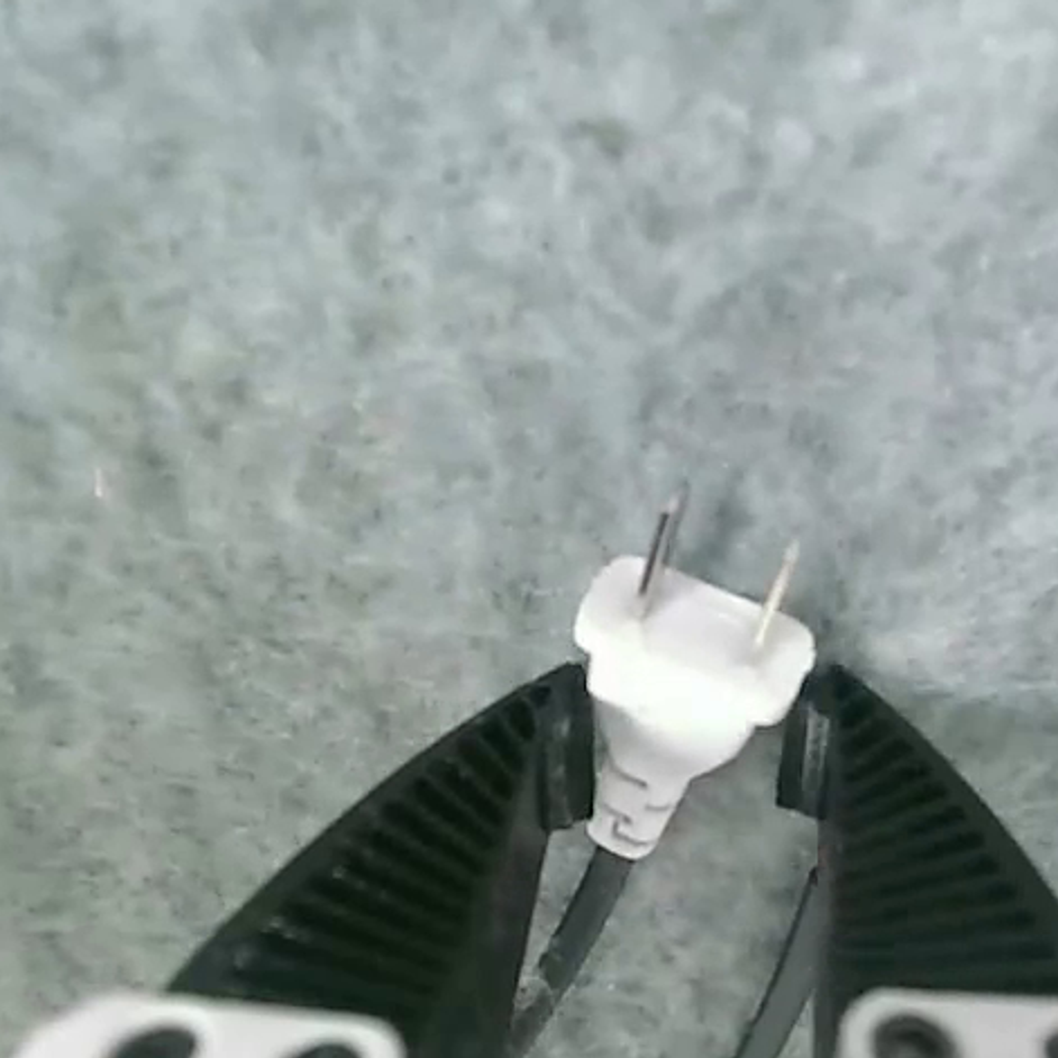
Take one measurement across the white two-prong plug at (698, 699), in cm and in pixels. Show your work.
Real size ≈ 2.2 cm
Endpoints: (596, 707), (796, 692)
Apparent size = √((796 - 596)² + (707 - 692)²) = 201 px
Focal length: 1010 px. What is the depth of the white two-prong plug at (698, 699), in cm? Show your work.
Distance from the camera = focal length · real size / apparent size = 1010 · 2.2 / 201 = 11.1 cm
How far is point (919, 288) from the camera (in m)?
0.096
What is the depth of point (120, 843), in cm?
14.2
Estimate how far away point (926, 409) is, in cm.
10.1
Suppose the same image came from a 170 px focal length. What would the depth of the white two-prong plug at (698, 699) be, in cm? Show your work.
Distance from the camera = focal length · real size / apparent size = 170 · 2.2 / 201 = 1.9 cm
